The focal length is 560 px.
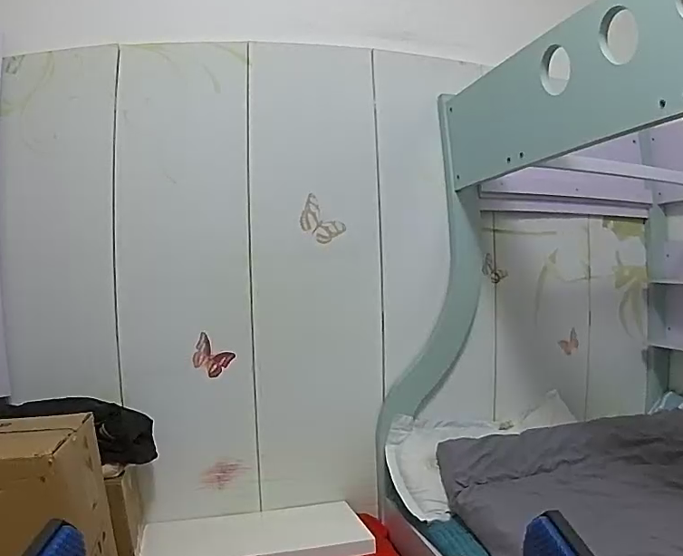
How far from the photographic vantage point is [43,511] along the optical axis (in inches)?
31.35

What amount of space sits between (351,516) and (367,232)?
2.787ft

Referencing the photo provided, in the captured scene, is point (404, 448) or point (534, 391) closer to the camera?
point (404, 448)

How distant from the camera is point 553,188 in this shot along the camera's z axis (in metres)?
1.841

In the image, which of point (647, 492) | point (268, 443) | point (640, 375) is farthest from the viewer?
point (640, 375)

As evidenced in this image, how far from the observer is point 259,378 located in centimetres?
162.3

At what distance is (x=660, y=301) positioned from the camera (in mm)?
1960

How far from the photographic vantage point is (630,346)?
76.92 inches

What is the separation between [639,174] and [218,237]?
1.262 m

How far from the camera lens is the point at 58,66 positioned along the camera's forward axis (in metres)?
1.496

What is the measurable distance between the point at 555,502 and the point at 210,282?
1114 millimetres

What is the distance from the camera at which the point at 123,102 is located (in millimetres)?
1546

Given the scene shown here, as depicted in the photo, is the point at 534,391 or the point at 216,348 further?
the point at 534,391

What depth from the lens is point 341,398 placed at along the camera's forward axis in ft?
5.521

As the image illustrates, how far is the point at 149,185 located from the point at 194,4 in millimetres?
629

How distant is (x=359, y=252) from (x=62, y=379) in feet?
3.155

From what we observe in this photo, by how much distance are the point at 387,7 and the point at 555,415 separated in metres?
1.509

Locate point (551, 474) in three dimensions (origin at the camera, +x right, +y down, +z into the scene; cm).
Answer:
(58.5, 51.9, 139.7)

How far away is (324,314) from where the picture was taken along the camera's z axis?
1677 millimetres

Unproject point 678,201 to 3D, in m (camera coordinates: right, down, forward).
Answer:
(1.308, -0.341, 1.899)

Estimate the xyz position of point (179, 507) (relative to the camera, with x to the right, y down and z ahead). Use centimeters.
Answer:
(-48.8, 68.4, 154.2)

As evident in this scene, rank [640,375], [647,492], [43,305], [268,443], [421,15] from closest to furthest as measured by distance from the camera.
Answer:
[647,492] → [43,305] → [268,443] → [421,15] → [640,375]
